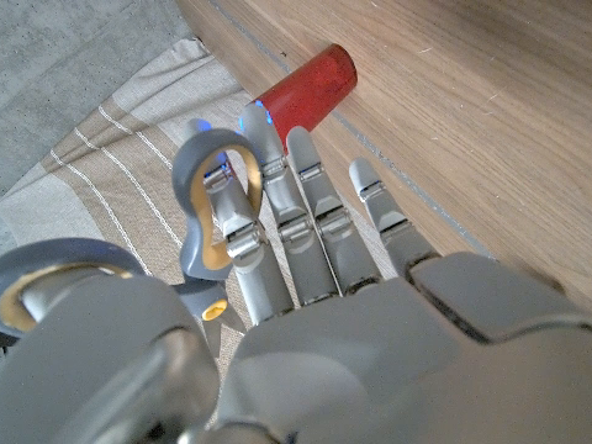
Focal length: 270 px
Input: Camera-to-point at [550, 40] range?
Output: In camera coordinates, the point at [550, 40] has a depth of 176 millimetres.
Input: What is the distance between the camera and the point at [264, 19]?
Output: Looking through the camera, the point at [264, 19] is about 458 millimetres away.
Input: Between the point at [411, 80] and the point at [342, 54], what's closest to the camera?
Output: Out of the point at [411, 80] and the point at [342, 54], closest to the camera is the point at [411, 80].
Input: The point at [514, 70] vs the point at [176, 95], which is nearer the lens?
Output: Between the point at [514, 70] and the point at [176, 95], the lens is nearest to the point at [514, 70].
